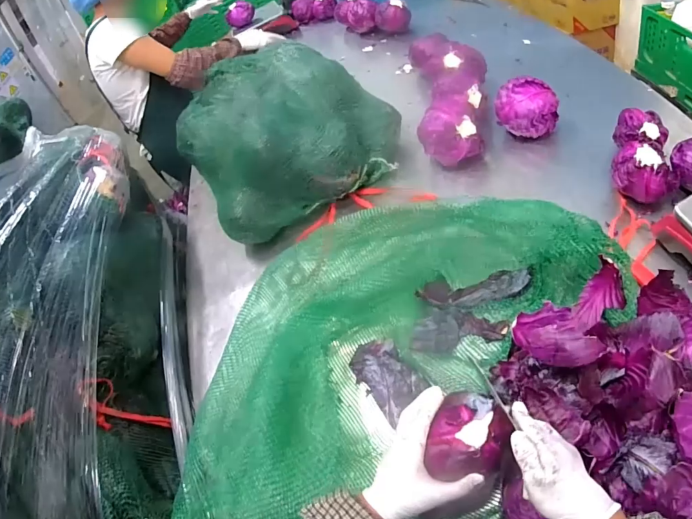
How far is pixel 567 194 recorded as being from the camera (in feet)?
2.16

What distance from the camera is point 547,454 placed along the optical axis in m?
0.32

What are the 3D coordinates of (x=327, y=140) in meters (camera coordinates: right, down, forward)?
(-0.040, -0.211, 0.737)

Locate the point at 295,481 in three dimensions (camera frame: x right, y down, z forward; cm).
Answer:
(-7.2, 25.7, 45.0)

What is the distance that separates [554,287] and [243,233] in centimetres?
55.3

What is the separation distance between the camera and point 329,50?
1.35 m

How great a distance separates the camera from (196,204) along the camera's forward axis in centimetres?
104.4

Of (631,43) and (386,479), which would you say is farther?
(631,43)

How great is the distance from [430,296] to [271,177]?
13.70 inches

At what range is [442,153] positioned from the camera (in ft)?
2.38

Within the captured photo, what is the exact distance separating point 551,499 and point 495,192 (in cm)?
53.7

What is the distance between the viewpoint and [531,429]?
35.3cm

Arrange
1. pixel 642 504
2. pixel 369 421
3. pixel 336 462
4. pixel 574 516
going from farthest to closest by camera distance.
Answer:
pixel 369 421
pixel 336 462
pixel 642 504
pixel 574 516

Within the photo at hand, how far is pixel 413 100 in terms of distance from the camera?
3.187ft

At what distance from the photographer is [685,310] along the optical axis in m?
0.42

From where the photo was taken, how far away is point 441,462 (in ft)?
1.25

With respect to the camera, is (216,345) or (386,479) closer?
(386,479)

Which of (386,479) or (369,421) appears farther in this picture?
(369,421)

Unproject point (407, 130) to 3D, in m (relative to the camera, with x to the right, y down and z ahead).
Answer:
(0.126, -0.283, 0.891)

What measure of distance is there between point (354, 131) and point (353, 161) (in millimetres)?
57

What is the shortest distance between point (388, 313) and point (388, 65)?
2.718 ft

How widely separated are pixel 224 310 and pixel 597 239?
64.4cm

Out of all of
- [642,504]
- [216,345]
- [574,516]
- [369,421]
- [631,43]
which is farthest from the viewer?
[631,43]
